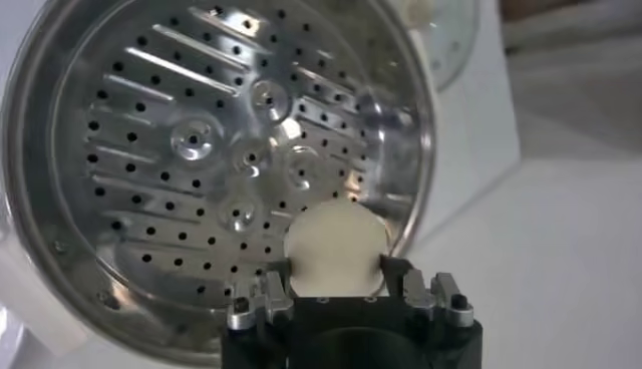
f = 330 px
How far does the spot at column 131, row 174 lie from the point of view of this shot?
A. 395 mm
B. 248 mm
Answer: B.
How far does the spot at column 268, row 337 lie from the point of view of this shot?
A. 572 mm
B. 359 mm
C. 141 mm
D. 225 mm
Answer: C.
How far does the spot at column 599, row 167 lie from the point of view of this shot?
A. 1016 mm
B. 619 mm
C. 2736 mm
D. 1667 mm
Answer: B.
